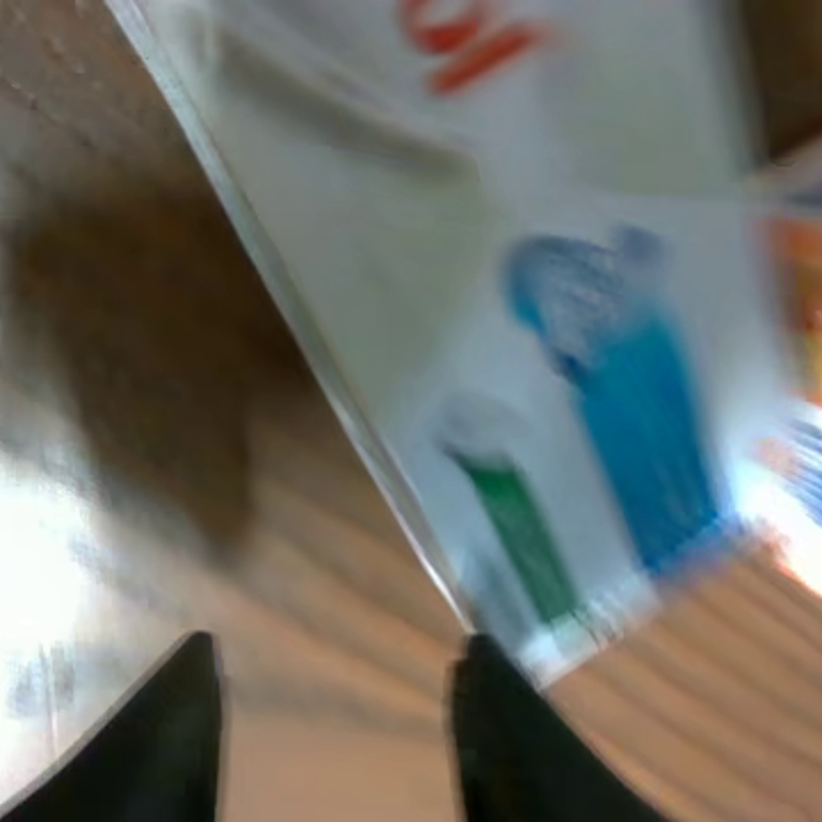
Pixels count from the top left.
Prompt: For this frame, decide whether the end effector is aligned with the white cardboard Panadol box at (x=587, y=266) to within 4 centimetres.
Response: no

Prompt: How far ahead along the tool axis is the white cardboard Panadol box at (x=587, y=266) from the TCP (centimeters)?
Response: 0.6 centimetres

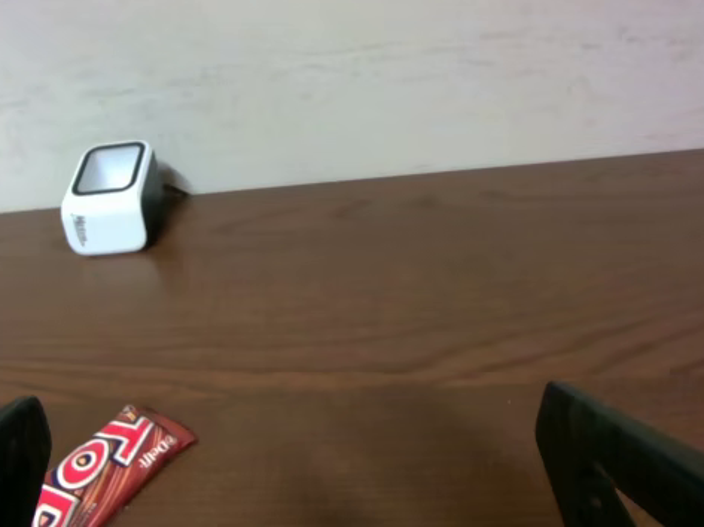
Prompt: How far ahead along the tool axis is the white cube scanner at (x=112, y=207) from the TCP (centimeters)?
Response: 37.8 centimetres

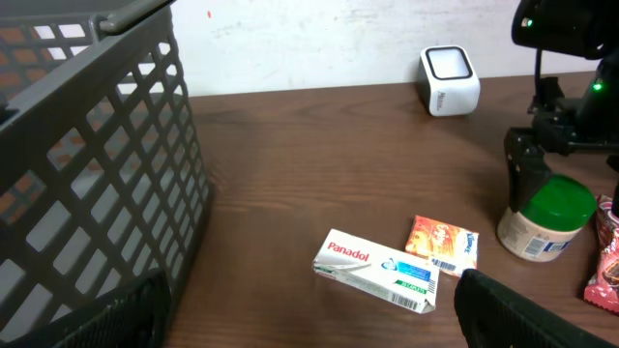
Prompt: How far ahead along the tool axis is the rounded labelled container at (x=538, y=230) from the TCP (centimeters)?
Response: 19.1 centimetres

